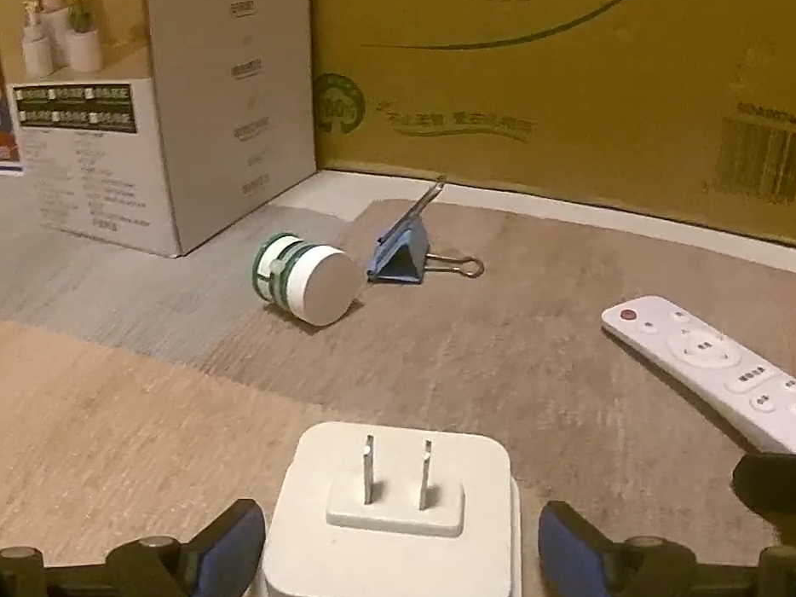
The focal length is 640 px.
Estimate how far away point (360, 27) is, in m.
0.335
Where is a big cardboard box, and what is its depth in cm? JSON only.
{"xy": [608, 10], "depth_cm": 28.6}
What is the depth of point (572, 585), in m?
0.114
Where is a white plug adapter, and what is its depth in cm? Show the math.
Pixel: (390, 557)
Opposite edges: (265, 541), (520, 565)
Span in pixels = √((520 - 265)² + (565 - 541)²) = 256 px
Physical span ≈ 5.3 cm
Depth = focal length × physical span / span in pixels = 640 × 5.3 / 256 = 13.2 cm
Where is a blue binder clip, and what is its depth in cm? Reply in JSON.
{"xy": [405, 257], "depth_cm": 27.6}
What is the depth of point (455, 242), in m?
0.312
